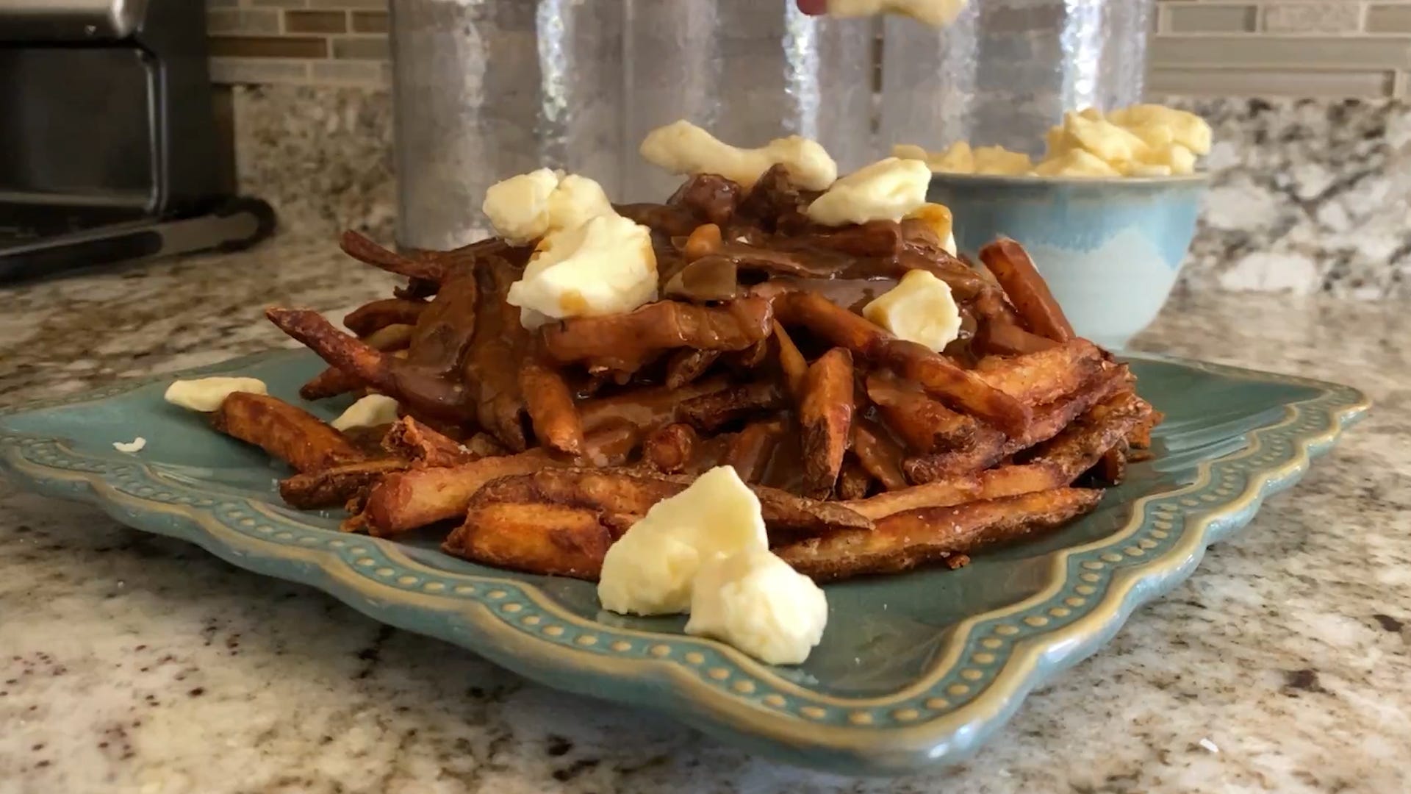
Can you estimate how long the pile of french fries at (x=708, y=395) is?
(A) 0.131 metres
(B) 0.219 metres
(B) 0.219 metres
Any idea how wide the french fry at (x=935, y=534) is?
0.011 metres
Nearer to camera: the white cheese curd on fries at (x=737, y=160), or the blue bowl rim at (x=1073, y=180)?
(A) the blue bowl rim
(B) the white cheese curd on fries
(B) the white cheese curd on fries
